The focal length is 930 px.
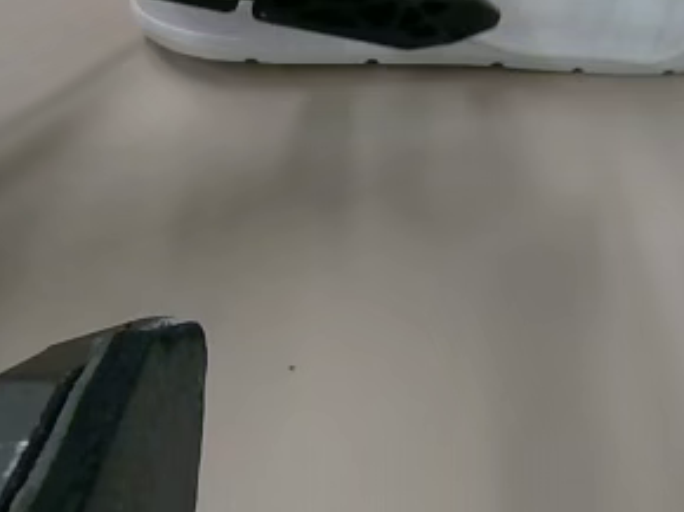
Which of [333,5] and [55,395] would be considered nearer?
[55,395]

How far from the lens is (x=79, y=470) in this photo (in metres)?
0.07

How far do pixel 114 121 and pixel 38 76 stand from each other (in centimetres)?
3.9

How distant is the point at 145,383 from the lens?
0.08 meters

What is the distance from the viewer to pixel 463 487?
0.21m

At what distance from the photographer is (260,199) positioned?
287 mm

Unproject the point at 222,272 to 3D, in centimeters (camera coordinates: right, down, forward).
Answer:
(-3.3, 0.5, 26.0)

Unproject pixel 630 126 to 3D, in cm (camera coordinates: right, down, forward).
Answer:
(10.7, -4.8, 33.2)

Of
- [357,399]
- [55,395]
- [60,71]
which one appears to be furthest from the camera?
[60,71]

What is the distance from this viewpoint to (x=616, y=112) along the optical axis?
33.9 centimetres

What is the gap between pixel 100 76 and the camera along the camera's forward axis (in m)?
0.33

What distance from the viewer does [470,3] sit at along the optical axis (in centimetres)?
28.2

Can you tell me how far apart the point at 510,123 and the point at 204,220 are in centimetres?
11.8

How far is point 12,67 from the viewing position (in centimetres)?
33.1

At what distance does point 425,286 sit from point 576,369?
0.161 ft

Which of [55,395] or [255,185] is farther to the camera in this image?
[255,185]

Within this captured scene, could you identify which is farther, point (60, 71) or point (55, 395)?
point (60, 71)

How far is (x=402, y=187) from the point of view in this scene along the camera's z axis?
29.6 cm

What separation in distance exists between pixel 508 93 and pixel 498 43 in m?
0.02

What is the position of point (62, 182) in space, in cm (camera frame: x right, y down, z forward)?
(-8.4, -2.2, 28.5)

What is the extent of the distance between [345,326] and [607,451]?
7.5 centimetres

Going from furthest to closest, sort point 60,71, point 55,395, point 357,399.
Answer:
point 60,71 → point 357,399 → point 55,395
